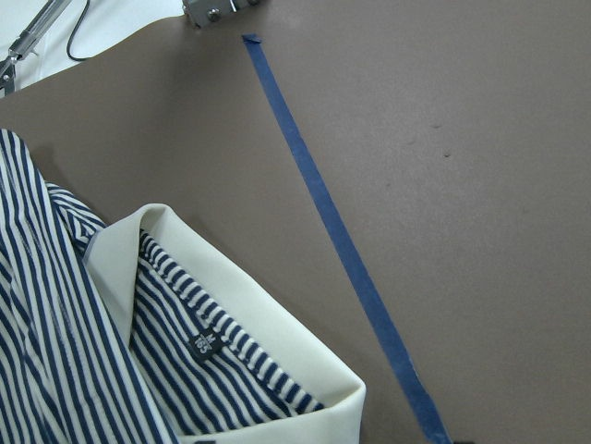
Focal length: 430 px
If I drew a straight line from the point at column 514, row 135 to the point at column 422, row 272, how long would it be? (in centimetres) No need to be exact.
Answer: ~10 cm
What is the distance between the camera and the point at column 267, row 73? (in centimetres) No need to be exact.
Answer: ~30 cm
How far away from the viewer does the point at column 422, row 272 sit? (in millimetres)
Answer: ~215 mm
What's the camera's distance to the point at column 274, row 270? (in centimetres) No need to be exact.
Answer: ~23 cm
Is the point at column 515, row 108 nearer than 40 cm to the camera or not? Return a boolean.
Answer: True
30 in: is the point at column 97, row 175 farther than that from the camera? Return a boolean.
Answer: False
